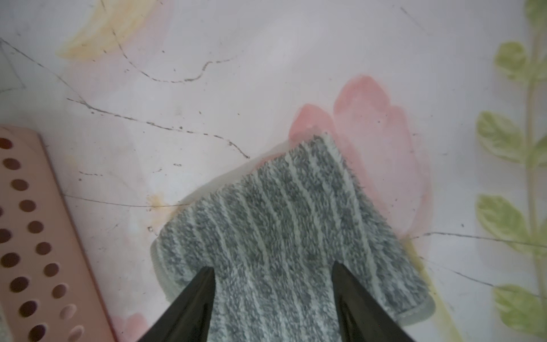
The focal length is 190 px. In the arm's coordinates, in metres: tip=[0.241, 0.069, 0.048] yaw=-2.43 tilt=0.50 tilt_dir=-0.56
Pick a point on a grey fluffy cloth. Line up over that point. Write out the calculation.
Grey fluffy cloth: pixel (295, 217)
Where the gripper would land: (278, 254)
Offset right in the picture ≈ 0.010 m
Offset up in the picture ≈ 0.022 m
Picture right, in the arm's axes = (cos(yaw), sin(yaw)) = (cos(-2.43), sin(-2.43)) = (-0.757, -0.653)
Picture up, in the arm's axes = (-sin(yaw), cos(yaw)) = (0.653, -0.757)
Move = offset right × picture right + offset up × picture up = 0.010 × (-0.757, -0.653) + 0.022 × (0.653, -0.757) = (0.007, -0.023) m
Target = tip + move = (0.241, 0.069) + (0.007, -0.023) = (0.248, 0.046) m
Length of the move = √(0.007² + (-0.023)²) = 0.024 m
Lined up already (within 0.02 m)? 0.024 ≥ 0.02, so no
